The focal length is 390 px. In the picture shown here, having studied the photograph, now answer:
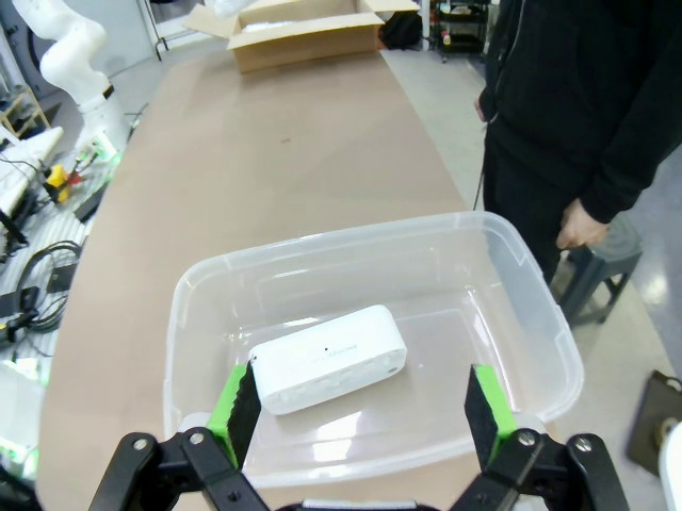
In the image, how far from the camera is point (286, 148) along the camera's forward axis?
0.63 meters

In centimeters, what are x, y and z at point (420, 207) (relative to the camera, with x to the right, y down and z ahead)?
(10.8, -7.9, 51.5)

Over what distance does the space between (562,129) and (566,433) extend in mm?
1087

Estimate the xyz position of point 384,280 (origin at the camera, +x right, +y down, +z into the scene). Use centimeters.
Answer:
(4.5, 1.6, 40.5)

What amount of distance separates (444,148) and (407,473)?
1975 millimetres

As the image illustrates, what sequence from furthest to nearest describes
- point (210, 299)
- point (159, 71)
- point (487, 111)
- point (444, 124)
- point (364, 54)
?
point (159, 71), point (444, 124), point (364, 54), point (487, 111), point (210, 299)

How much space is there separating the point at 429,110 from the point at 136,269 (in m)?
2.21

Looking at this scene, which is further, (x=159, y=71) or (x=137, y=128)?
(x=159, y=71)

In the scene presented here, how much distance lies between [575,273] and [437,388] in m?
1.05

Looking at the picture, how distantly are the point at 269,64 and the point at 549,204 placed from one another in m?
0.71

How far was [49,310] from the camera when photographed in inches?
25.49

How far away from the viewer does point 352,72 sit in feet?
2.62

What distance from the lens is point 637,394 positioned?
3.632 ft

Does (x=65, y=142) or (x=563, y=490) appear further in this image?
(x=65, y=142)

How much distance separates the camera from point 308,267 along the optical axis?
0.38 metres

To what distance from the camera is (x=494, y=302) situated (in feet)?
1.32

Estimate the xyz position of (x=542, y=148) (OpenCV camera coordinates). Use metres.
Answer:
(0.332, -0.192, 0.556)

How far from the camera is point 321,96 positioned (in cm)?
73.8

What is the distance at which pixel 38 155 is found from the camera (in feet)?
3.13

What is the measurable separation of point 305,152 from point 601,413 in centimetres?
133.4

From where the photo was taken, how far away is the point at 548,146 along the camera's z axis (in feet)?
1.79

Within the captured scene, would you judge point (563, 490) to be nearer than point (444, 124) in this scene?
Yes

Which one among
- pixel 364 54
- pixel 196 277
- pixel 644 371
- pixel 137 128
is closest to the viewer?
pixel 196 277
